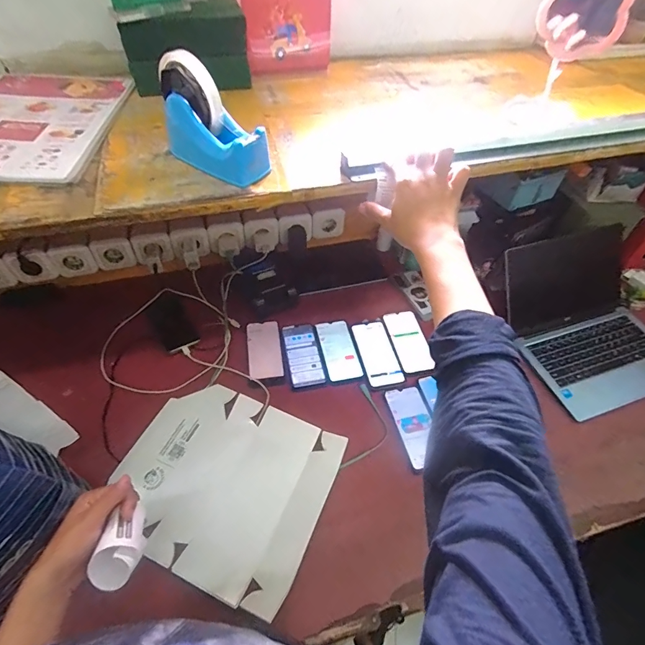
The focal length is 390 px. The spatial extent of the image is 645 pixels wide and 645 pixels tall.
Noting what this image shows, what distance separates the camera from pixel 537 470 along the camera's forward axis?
0.27 m

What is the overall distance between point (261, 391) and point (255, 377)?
33 millimetres

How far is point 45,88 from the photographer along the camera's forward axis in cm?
61.1

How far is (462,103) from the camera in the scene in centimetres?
65.2

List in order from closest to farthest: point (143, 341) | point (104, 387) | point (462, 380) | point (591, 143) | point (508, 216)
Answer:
point (462, 380)
point (591, 143)
point (104, 387)
point (143, 341)
point (508, 216)

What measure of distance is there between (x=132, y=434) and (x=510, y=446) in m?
0.65

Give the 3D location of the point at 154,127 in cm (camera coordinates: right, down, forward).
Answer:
(-24.3, -28.1, 56.2)

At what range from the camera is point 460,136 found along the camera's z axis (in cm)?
60.8

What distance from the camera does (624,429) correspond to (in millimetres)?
731

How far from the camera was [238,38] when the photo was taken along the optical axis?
23.92 inches

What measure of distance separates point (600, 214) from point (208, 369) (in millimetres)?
1034

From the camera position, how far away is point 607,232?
84.5 cm

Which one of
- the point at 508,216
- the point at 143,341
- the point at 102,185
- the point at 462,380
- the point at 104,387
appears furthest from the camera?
the point at 508,216

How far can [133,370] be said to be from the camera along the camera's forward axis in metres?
0.81

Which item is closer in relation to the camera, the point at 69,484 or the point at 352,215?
the point at 69,484

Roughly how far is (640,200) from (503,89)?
55.6 centimetres

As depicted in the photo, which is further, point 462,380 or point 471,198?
point 471,198

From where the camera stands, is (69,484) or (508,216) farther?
(508,216)

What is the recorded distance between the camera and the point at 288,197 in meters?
0.48

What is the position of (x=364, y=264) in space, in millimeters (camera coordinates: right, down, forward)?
(115, -162, 1089)

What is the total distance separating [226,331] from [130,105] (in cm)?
44.2

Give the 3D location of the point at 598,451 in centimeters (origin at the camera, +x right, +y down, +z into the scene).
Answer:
(51.7, 24.1, 73.3)

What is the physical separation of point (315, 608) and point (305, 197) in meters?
0.56
